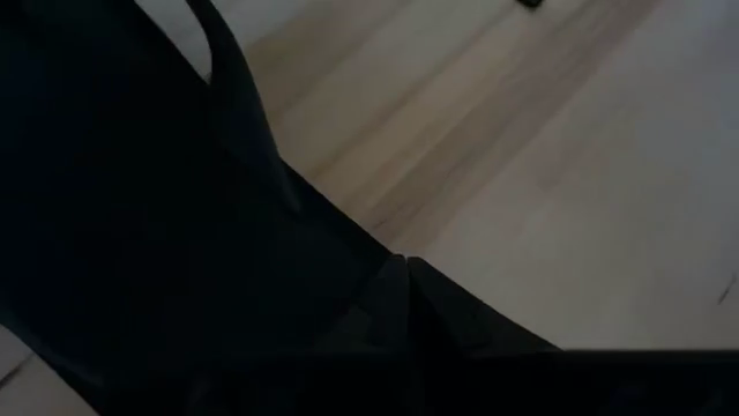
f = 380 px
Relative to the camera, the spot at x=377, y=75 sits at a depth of 6.5 inches.
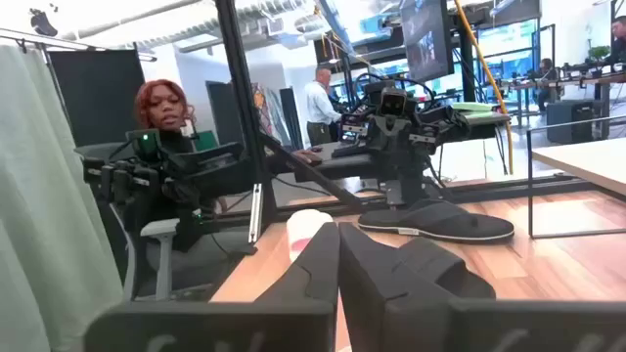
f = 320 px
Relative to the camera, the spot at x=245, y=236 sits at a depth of 30.4 inches.
